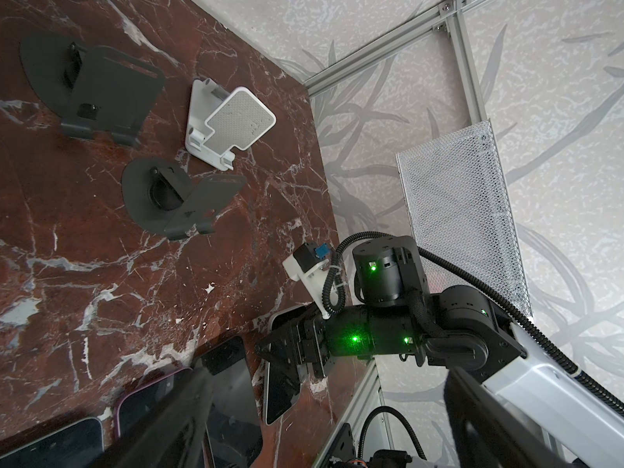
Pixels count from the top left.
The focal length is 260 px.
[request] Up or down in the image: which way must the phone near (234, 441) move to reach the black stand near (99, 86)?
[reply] up
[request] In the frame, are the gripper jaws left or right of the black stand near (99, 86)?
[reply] right
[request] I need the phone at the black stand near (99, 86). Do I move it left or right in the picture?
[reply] left
